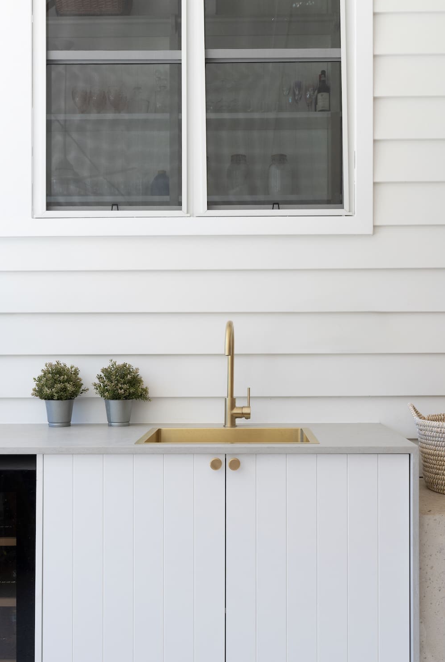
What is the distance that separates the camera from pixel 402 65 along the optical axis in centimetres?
196

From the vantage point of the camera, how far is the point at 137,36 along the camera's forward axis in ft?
6.51

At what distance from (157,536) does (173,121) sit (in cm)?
138

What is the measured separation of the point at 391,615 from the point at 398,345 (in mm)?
860

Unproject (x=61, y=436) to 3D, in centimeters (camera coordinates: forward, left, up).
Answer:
(172, 49, -32)

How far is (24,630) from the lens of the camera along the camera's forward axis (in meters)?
1.54

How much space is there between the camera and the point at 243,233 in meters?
1.95

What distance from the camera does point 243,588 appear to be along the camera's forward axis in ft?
4.96

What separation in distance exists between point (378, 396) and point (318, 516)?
61cm

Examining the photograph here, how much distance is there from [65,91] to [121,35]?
281 millimetres

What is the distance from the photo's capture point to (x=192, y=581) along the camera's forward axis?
151 cm

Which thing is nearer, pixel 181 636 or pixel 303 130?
pixel 181 636

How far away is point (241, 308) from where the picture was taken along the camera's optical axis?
1.97 m

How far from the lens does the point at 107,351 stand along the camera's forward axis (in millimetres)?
1981

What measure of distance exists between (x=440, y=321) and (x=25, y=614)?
5.19 feet

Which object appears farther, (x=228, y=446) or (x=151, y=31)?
(x=151, y=31)

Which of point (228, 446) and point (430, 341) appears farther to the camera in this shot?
point (430, 341)

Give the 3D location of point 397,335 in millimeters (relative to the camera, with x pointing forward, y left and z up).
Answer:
(1980, -615, -16)

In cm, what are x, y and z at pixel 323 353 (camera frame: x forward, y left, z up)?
(198, -35, -8)

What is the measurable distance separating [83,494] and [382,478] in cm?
81

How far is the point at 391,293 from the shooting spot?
6.48ft
